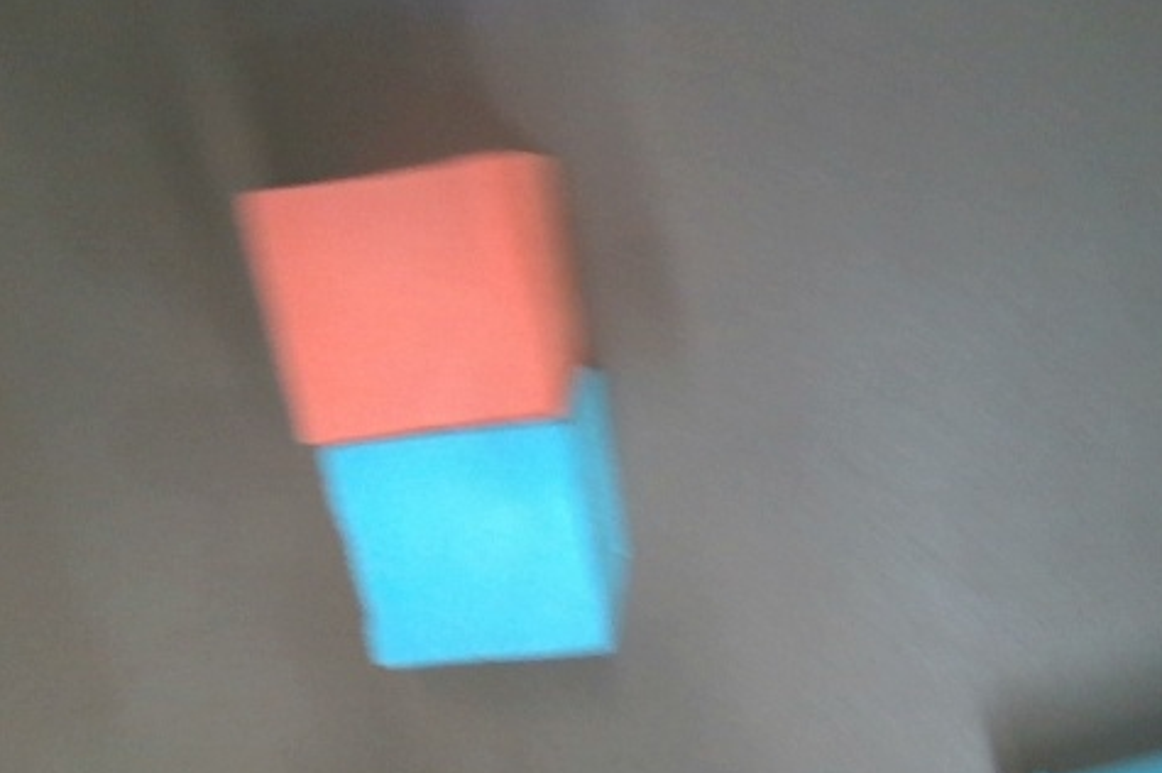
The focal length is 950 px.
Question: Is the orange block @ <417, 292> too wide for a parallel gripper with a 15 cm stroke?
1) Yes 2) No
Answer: 2

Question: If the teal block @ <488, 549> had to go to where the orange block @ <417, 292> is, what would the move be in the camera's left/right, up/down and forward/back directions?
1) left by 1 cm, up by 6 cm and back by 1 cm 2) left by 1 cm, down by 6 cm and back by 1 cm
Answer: 1

